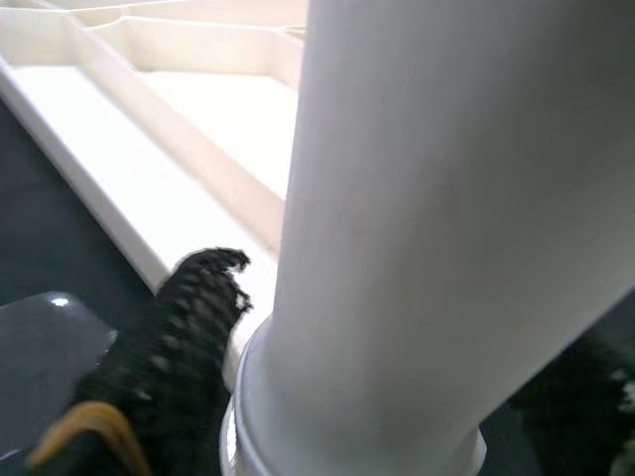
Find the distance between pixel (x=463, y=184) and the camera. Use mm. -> 53 millimeters
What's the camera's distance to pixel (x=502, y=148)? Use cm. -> 4.7 centimeters
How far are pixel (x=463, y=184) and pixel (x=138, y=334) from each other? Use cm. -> 5.3 centimeters
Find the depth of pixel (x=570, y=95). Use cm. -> 4.6 centimeters
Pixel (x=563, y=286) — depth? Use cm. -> 5.8 centimeters
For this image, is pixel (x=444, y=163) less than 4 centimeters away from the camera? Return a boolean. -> False
